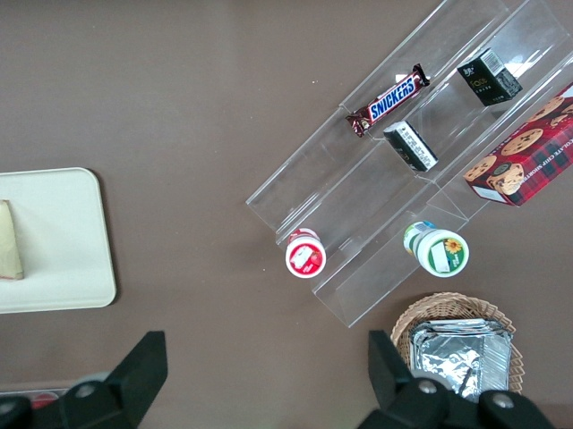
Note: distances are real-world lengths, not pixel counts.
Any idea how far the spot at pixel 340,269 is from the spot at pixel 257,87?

Approximately 33.9 cm.

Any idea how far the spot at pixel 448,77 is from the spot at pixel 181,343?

Approximately 66.0 cm.

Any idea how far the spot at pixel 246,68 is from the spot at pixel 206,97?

Approximately 8.3 cm.

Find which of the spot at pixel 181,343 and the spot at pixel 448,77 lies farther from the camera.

The spot at pixel 181,343.

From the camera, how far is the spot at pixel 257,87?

Approximately 59.3 cm.

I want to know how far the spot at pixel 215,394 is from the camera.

Approximately 68.2 cm.

